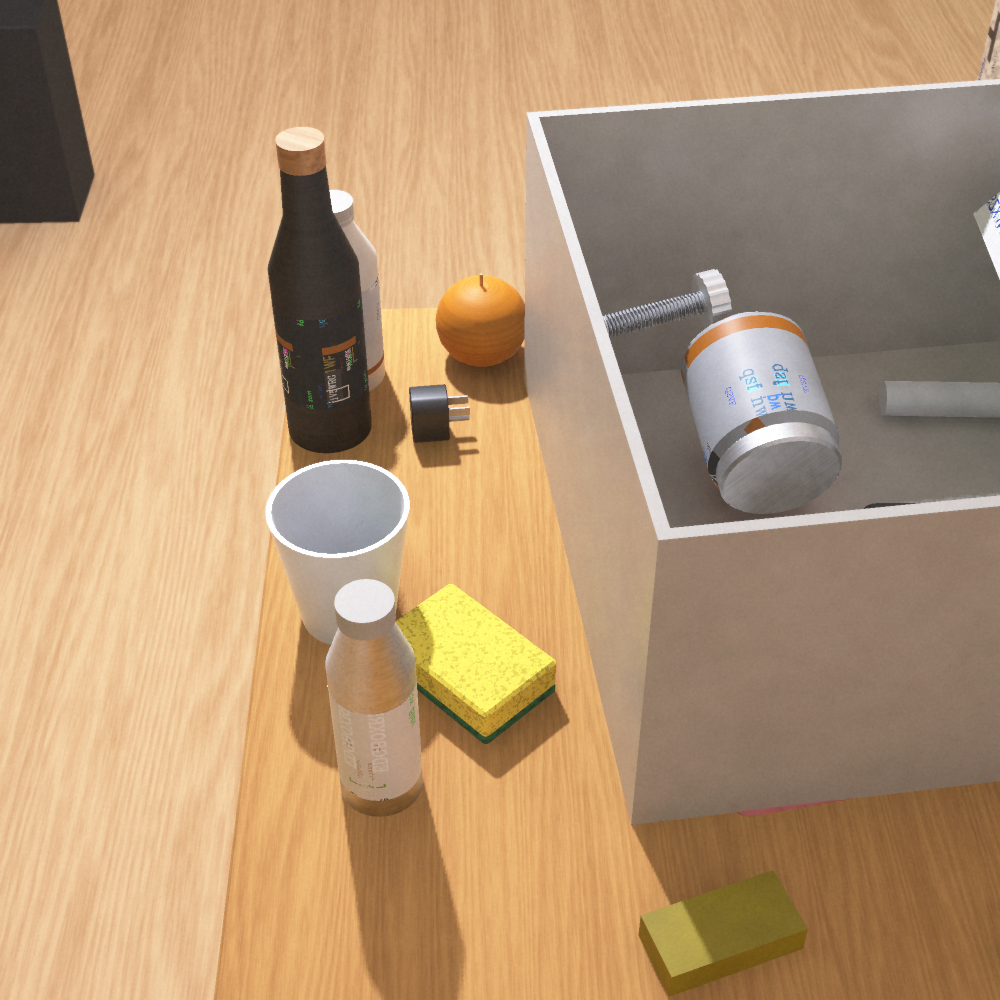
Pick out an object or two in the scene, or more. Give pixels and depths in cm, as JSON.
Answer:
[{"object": "bottle", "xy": [317, 305], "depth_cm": 96.9}, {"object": "block", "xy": [721, 932], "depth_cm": 75.4}]

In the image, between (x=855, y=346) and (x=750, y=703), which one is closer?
(x=750, y=703)

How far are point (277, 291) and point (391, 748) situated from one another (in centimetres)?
33.6

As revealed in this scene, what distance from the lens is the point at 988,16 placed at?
366.7 cm

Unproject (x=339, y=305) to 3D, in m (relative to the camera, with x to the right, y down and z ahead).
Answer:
(-0.105, -0.127, 0.976)

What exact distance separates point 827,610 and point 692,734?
0.342ft

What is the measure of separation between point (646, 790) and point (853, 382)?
0.430m

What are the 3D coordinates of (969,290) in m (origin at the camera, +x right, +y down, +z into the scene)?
(0.348, -0.155, 1.106)

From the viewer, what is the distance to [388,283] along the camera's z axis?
2.836 metres

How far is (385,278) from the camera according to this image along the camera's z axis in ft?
9.346

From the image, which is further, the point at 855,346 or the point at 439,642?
the point at 855,346

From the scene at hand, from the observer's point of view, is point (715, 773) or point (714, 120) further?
point (714, 120)

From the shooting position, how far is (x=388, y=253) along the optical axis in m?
2.911

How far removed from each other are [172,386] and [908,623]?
6.693 feet

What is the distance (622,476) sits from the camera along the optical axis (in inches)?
29.48

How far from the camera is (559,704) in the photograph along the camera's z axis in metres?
0.887

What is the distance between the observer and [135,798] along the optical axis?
1968mm

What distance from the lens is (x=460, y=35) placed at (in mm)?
3603
